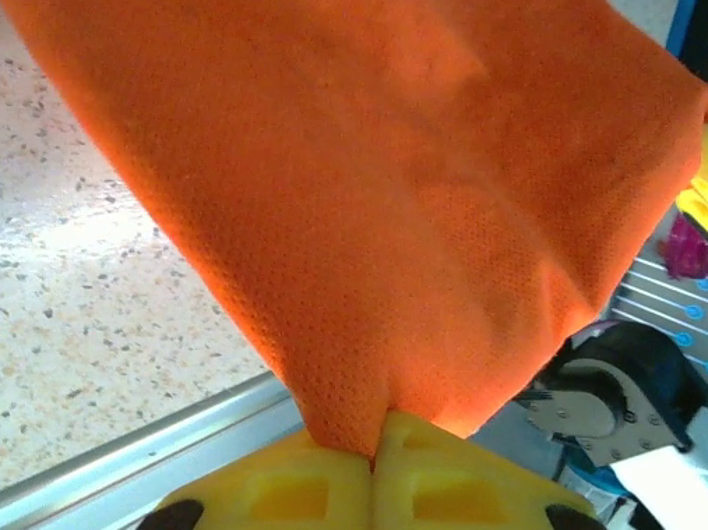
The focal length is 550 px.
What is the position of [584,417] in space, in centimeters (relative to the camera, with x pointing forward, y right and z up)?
(33.3, 14.1, -9.4)

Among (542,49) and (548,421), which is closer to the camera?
(542,49)

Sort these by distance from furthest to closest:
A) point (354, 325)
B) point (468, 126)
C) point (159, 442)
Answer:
point (159, 442)
point (468, 126)
point (354, 325)

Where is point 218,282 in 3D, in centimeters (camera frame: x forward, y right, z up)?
(9.2, -2.3, -0.3)

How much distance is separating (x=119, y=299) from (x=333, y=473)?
6.52 inches

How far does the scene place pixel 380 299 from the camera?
0.097 meters

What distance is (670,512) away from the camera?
0.322 meters

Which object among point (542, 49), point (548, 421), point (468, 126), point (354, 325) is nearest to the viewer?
point (354, 325)

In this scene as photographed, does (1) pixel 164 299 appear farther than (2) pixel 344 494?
Yes

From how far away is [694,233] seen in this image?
384 millimetres

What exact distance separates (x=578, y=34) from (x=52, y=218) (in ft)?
0.647

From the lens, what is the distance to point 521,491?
0.066m

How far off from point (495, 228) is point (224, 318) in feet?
0.497

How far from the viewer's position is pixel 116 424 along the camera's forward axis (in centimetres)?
23.3

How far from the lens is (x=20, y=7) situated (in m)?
0.123

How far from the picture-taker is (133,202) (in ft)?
0.656

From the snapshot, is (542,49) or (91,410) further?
(91,410)

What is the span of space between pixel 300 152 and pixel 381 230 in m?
0.023

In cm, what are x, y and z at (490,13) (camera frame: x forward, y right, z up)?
(19.4, 5.0, 9.3)

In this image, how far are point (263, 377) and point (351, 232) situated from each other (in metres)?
0.199

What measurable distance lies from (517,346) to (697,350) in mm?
605

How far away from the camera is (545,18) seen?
0.198 meters

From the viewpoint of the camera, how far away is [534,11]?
19.9cm
